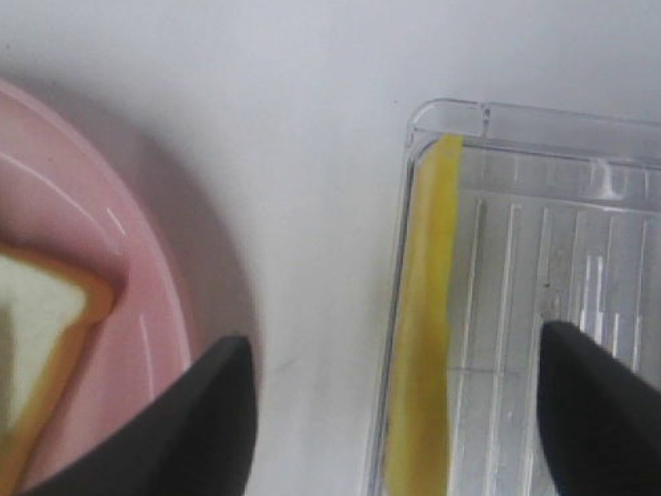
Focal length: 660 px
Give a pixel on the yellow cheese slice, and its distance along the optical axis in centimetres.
(424, 347), 14.2 centimeters
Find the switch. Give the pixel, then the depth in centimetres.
Not in the image
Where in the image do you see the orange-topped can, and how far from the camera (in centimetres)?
Not visible
